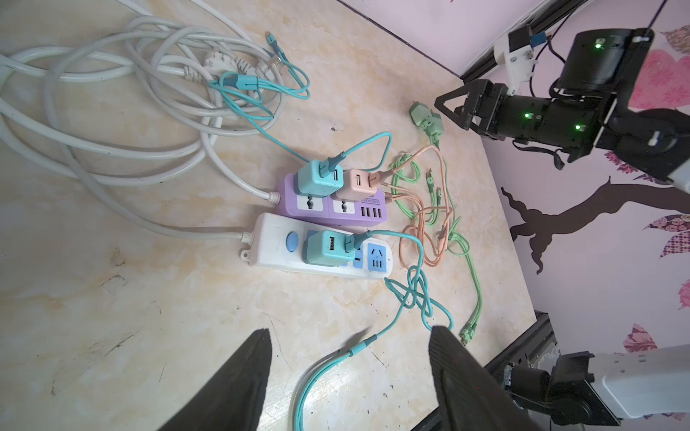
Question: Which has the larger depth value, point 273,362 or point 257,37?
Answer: Point 257,37

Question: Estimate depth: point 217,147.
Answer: About 10.7 inches

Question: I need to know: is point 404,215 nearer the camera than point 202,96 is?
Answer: No

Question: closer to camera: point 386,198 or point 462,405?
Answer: Point 462,405

